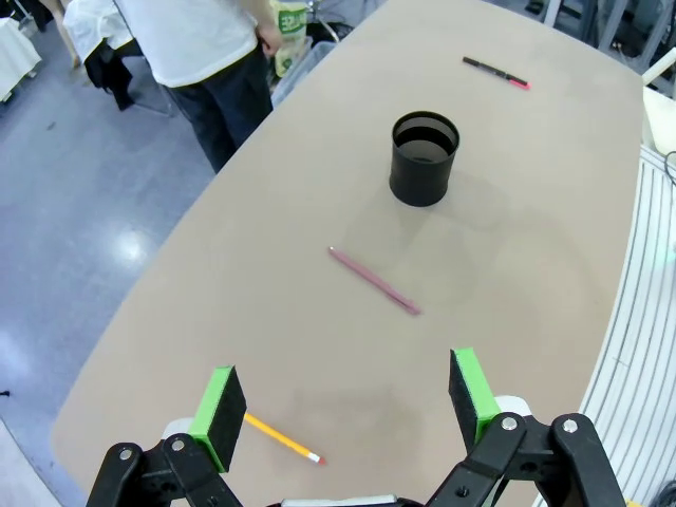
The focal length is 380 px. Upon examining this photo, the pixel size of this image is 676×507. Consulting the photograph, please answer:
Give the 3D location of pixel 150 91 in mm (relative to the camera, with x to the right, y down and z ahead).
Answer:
(-1214, -1081, 2089)

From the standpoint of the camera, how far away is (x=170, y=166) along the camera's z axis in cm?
182.3

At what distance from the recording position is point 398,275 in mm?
477

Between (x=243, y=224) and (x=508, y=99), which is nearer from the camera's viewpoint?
(x=243, y=224)

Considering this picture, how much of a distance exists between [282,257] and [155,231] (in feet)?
4.691

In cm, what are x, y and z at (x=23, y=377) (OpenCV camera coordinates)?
(-166.8, 62.1, 145.7)

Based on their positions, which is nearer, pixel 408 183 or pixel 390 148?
pixel 408 183

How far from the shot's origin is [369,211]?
0.515 m

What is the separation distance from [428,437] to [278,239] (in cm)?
31.6

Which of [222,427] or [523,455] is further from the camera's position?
[222,427]

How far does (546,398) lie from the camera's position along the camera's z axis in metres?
0.397

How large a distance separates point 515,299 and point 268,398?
0.329 meters

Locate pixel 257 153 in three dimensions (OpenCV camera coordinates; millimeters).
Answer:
(-128, -165, 571)

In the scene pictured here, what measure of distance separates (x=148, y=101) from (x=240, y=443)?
7.549ft

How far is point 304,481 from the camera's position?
389mm

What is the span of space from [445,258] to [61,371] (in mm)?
1860

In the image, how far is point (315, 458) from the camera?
0.393m

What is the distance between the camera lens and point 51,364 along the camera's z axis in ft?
4.837

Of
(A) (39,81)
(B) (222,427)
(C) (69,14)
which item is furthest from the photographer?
(A) (39,81)

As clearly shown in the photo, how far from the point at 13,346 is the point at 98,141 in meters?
1.351

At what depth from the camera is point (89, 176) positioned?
74.40 inches

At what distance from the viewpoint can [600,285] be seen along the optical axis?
1.451 ft

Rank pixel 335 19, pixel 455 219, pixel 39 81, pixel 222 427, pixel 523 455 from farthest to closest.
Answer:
pixel 39 81
pixel 335 19
pixel 455 219
pixel 222 427
pixel 523 455
